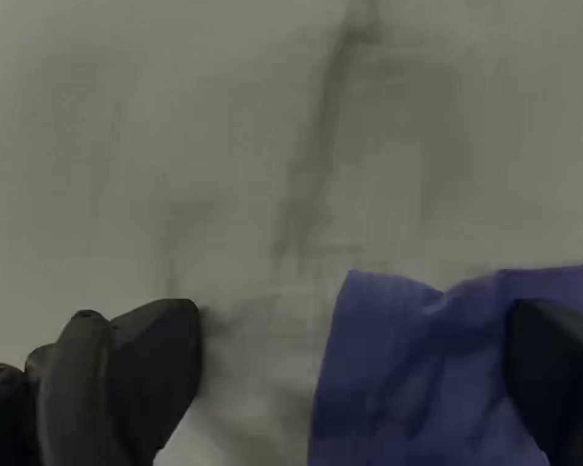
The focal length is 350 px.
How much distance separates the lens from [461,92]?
105 mm

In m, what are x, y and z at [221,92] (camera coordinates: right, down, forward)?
(-0.028, -0.052, 0.123)

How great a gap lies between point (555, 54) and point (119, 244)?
184 mm

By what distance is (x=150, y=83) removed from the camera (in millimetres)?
130

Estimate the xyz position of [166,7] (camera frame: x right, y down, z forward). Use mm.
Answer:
(-64, -101, 134)

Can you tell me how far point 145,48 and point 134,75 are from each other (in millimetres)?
14

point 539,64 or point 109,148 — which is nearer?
point 539,64

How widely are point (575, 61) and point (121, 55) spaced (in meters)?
0.197

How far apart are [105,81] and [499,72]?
16.5 cm

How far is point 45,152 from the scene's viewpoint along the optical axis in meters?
0.136

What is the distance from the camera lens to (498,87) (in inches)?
3.98

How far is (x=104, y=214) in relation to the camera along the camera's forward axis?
0.418 ft

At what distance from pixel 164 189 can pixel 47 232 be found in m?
0.062

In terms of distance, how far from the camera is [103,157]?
0.425 ft

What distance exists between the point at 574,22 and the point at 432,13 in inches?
2.64

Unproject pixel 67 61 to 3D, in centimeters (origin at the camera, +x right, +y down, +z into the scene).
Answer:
(-11.9, -7.8, 14.3)

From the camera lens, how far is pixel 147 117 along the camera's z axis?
12.8 centimetres

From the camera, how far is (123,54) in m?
0.135

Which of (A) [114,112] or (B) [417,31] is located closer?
(B) [417,31]

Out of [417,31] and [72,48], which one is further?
[72,48]

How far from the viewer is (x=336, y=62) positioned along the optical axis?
0.380ft
